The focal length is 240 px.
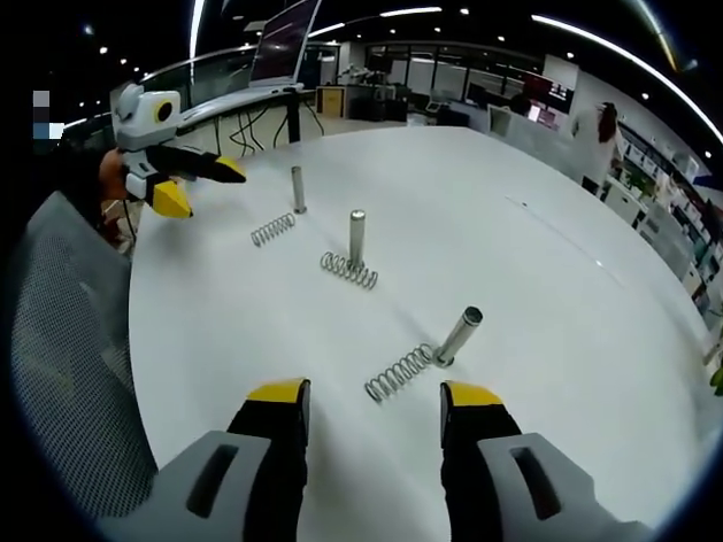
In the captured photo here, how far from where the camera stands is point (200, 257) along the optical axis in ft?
0.76

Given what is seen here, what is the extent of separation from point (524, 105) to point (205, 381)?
2.89 meters

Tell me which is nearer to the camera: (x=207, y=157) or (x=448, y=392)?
(x=448, y=392)

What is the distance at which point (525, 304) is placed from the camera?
0.20m

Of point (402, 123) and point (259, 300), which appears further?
point (402, 123)

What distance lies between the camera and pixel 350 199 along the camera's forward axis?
0.32m

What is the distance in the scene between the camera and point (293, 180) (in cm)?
26.2

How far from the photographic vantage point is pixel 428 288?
0.21m

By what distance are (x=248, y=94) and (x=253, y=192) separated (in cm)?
26.8

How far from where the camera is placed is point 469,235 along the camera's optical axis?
273 millimetres

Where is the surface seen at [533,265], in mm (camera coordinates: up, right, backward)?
(8, 209, -243)

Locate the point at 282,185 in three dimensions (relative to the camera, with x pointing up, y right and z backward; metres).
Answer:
(0.134, -0.124, -0.350)

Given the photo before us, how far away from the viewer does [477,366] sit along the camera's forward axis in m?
0.16

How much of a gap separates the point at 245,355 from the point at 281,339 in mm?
31

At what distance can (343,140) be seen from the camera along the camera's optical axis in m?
0.54

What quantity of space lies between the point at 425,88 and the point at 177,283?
630.6 centimetres

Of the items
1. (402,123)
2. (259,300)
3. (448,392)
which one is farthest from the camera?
(402,123)

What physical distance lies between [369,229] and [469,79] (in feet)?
19.66

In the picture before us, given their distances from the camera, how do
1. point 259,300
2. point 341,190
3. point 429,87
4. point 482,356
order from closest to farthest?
point 482,356 → point 259,300 → point 341,190 → point 429,87

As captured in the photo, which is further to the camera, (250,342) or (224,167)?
(224,167)

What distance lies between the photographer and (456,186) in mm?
376

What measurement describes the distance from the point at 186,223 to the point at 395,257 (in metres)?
0.29

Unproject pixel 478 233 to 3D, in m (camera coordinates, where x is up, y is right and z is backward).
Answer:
(0.048, 0.147, -0.279)
